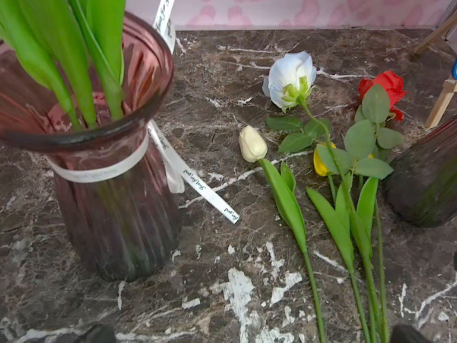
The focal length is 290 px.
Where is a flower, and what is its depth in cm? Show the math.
Location: (288, 83)
Endpoints: (274, 62), (308, 95)
Size in the image = √((308 − 274)² + (95 − 62)²) = 47 px
Actual size ≈ 6.5 cm
Depth = focal length × actual size / size in the image = 290 × 6.5 / 47 = 40.1 cm
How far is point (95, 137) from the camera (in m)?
0.125
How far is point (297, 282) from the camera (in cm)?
32.9
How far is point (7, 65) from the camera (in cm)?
15.1
